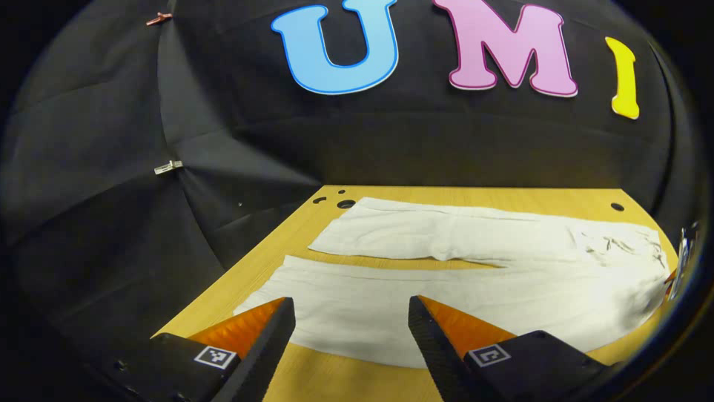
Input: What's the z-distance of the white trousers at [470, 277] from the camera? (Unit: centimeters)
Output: ~37.0 cm.
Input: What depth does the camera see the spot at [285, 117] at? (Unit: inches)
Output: ~25.2 in.
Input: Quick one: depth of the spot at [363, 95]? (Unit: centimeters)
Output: ~54.2 cm.
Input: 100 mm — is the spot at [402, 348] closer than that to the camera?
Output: No.
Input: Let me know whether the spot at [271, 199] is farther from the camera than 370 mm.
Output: Yes.
